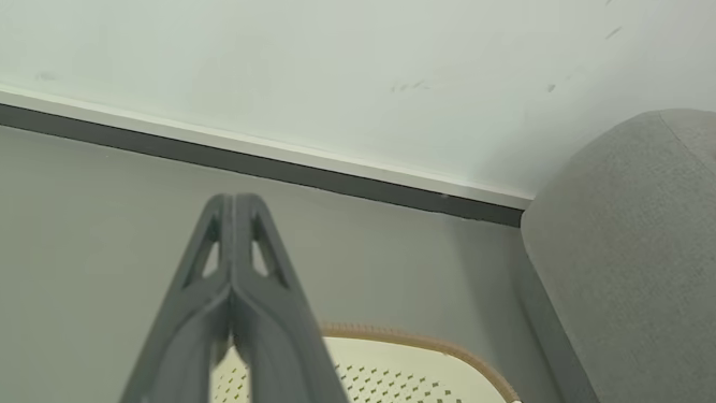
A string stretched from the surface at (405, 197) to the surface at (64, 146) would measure 534 millimeters.
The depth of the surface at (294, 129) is 756 millimeters.
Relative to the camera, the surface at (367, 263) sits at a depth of 767 millimeters.
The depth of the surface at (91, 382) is 489 millimeters.
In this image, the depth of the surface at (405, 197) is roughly 869 millimeters.
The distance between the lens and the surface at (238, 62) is 668 millimeters.
